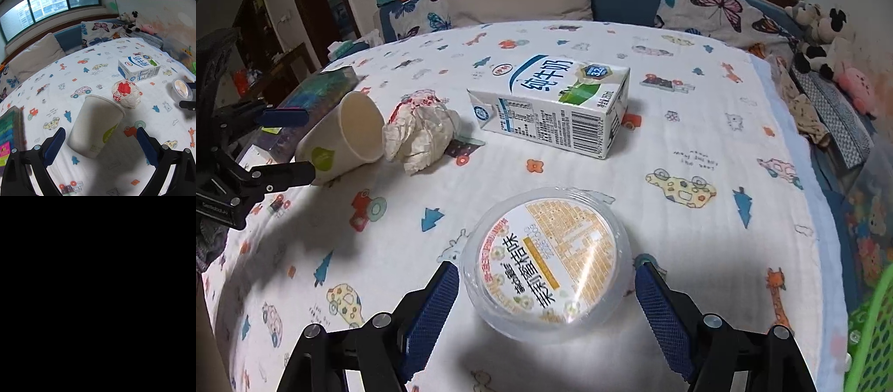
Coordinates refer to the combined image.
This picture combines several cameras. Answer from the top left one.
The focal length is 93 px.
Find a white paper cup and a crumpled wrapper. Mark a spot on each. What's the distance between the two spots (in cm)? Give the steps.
White paper cup: pixel (96, 126), depth ≈ 11.9 cm
Crumpled wrapper: pixel (125, 95), depth ≈ 16.0 cm
Offset across the image ≈ 6.7 cm
Depth offset = 16.0 − 11.9 = 4.1 cm
Distance = √(offset across the image² + depth offset²) = √(6.7² + 4.1²) = 7.9 cm
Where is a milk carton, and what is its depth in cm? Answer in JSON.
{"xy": [139, 68], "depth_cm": 19.4}
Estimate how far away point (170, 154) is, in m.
0.052
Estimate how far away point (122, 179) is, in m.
0.114
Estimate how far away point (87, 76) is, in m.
0.260
